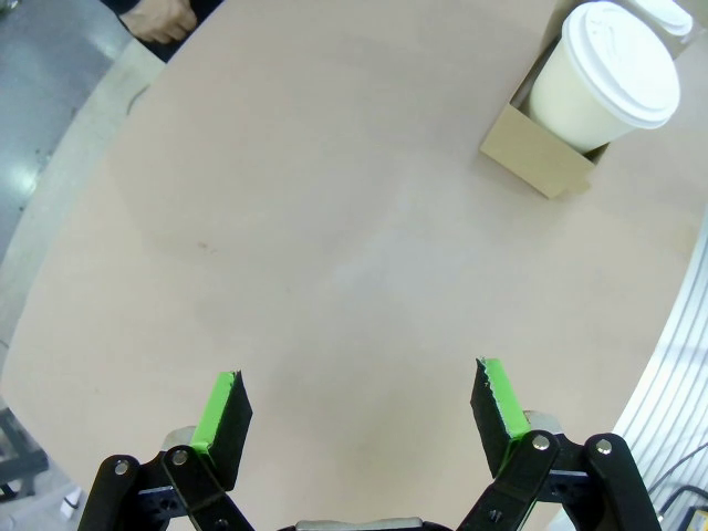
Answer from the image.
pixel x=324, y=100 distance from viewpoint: 36.3 cm
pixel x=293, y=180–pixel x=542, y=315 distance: 25.7 cm
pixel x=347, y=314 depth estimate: 34.2 cm
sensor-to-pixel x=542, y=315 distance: 33.4 cm
